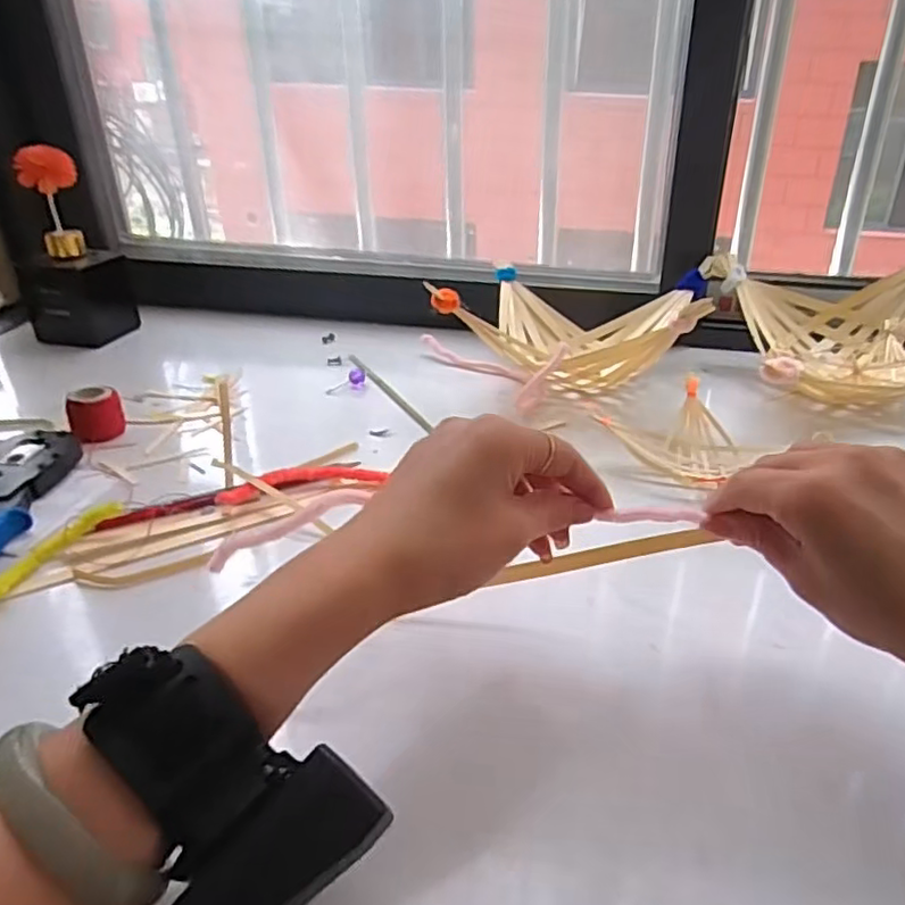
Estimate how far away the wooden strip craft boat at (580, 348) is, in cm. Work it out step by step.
Endpoints: (425, 286), (698, 321)
Actual size: about 24.0 cm
Apparent size = sqrt((698 - 425)^2 + (321 - 286)^2) = 275 px
Focal length: about 710 px
Depth = focal length * actual size / apparent size = 710 * 24.0 / 275 = 62.0 cm
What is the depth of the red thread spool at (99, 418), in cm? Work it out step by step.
Endpoints: (65, 415), (125, 415)
Actual size: about 4.3 cm
Apparent size = 125 - 65 = 60 px
Depth = focal length * actual size / apparent size = 710 * 4.3 / 60 = 50.9 cm
